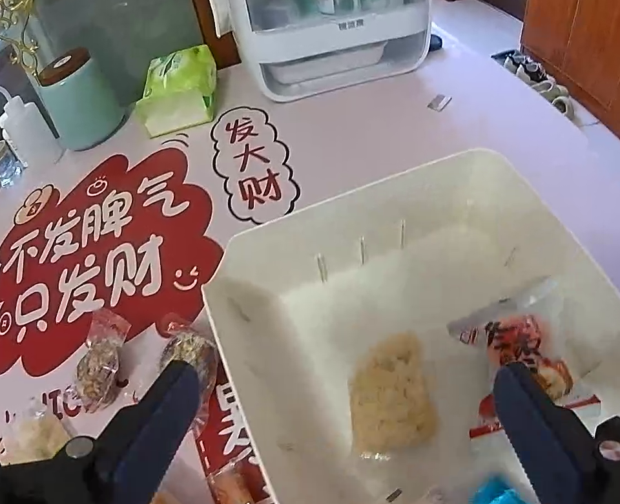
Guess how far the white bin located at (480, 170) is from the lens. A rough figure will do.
About 289 mm.

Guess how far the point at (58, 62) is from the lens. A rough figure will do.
About 435 mm.

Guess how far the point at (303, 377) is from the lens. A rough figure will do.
About 282 mm.

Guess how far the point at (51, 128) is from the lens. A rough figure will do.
About 494 mm.

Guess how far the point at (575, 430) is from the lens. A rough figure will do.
About 68 mm.

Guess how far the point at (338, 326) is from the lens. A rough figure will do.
About 302 mm.

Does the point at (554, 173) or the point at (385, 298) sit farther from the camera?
The point at (554, 173).

